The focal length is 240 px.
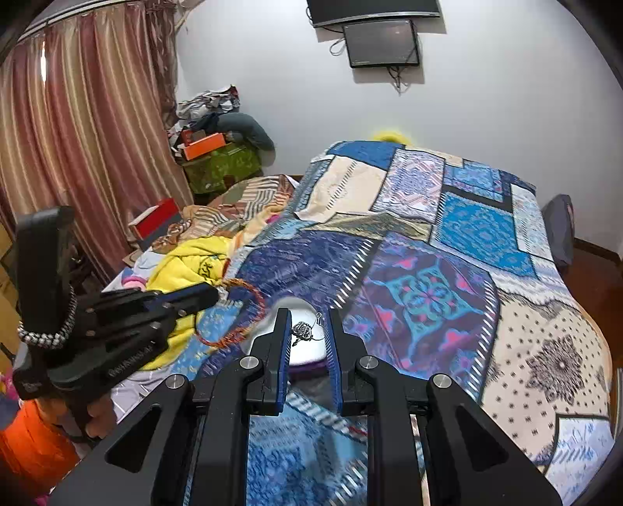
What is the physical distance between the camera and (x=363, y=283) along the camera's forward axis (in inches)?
12.68

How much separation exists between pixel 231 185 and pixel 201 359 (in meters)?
1.157

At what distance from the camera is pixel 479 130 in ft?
3.073

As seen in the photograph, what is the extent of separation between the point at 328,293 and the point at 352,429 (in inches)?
7.25

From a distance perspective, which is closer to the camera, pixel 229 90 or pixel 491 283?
pixel 491 283

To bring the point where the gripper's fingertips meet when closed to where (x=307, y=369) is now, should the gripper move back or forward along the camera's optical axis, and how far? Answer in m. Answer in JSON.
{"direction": "forward", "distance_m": 0.097}

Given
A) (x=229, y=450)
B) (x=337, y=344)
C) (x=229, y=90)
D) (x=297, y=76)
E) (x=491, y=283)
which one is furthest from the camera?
(x=229, y=90)

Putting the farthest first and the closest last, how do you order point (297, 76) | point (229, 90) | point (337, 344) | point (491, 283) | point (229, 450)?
point (229, 90)
point (297, 76)
point (491, 283)
point (337, 344)
point (229, 450)

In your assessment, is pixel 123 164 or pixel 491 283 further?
pixel 123 164

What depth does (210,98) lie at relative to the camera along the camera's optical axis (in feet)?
4.372

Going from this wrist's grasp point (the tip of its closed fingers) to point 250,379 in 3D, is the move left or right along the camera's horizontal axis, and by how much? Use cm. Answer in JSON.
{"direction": "left", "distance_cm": 1.9}

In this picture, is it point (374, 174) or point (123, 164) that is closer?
point (374, 174)

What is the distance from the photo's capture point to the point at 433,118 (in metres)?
1.052

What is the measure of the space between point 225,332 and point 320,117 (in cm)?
149.2

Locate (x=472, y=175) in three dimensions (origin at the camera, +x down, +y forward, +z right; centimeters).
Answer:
(-24.7, 56.1, 50.8)

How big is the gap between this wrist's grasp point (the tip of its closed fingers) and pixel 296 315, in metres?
0.160

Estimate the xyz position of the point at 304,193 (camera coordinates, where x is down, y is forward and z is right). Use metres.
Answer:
(-0.175, 0.643, 0.002)

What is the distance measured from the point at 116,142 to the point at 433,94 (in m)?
2.126

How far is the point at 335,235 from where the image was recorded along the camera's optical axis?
0.391 m

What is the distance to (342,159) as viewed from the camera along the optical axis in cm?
69.2

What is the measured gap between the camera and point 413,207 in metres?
0.562

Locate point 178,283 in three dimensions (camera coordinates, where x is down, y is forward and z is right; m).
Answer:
(0.060, 0.507, -0.291)

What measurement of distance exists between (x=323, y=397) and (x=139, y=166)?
6.338 ft

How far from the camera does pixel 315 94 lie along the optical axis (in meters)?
1.286

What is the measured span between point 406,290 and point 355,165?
503 mm

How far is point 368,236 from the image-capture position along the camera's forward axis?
1.259 ft

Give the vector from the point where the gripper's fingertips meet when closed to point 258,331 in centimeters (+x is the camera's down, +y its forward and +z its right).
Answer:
(4.9, 13.9, -5.3)
